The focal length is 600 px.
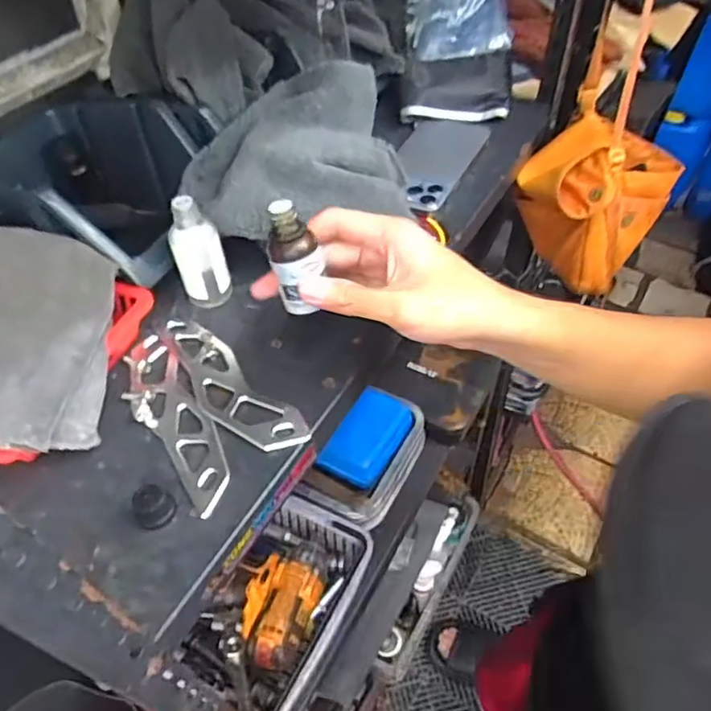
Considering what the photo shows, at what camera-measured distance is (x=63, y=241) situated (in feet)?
1.47

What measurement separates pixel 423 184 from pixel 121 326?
30.2 cm

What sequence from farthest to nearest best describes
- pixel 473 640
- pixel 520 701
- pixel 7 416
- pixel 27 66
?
pixel 473 640, pixel 520 701, pixel 27 66, pixel 7 416

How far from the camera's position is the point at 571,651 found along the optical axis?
0.66 m

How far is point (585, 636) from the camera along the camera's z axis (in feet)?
2.17

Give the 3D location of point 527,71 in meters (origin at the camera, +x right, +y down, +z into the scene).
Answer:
(0.209, -0.347, 0.738)

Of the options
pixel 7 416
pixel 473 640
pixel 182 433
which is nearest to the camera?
pixel 7 416

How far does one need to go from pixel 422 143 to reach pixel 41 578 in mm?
572

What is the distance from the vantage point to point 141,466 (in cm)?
40.5

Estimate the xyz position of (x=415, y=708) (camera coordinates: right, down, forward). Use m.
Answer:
(0.131, 0.774, 1.324)

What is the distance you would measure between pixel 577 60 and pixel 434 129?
6.59 inches

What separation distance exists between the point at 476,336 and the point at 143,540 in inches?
9.50

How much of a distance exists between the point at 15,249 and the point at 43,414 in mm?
143

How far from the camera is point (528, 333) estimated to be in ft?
1.27

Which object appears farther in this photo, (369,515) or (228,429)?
(369,515)

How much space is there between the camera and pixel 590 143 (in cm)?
64.8

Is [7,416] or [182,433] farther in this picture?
[182,433]

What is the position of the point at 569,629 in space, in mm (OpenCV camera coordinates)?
(237, 304, 672)

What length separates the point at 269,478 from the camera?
39.5 centimetres

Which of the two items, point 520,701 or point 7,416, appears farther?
point 520,701

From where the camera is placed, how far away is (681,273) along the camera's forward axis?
1.97 m

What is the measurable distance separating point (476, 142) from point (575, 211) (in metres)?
0.14

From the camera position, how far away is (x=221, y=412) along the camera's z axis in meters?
0.43
